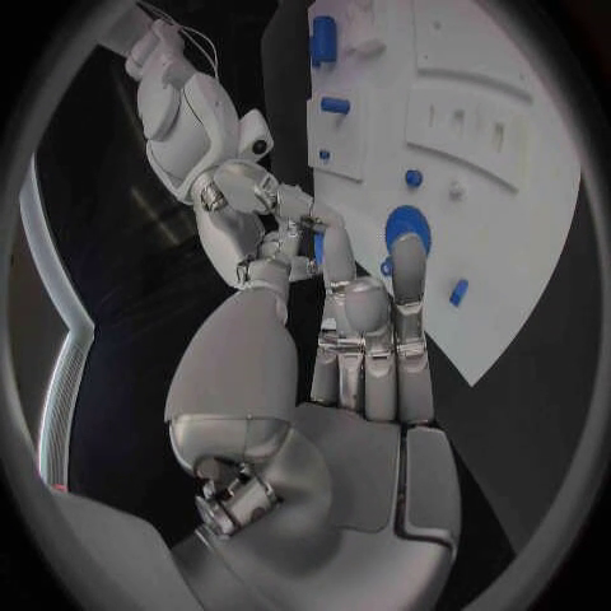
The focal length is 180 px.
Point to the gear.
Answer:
(407,229)

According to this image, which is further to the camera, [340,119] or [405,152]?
[340,119]

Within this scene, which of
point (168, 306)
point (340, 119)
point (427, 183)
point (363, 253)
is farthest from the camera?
point (168, 306)

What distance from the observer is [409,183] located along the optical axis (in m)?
0.140

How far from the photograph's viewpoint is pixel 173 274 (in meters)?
1.175

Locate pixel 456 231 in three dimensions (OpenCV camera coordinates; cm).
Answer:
(14.3, -5.7, 12.3)

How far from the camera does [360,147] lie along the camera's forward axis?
181mm

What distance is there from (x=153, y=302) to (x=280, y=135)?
131.1 centimetres

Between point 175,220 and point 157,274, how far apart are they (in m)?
0.408

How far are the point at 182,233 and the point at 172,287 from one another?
342 millimetres

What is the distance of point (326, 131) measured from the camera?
22.1cm

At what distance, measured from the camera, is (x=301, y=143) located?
0.326m

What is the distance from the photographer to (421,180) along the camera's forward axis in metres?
0.137

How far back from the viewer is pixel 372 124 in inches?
6.25

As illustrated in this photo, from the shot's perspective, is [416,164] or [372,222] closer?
[416,164]

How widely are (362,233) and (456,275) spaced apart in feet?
0.500

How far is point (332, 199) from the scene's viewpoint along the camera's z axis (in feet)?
0.965

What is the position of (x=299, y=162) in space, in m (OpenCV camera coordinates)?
(-0.019, -0.277, 0.364)
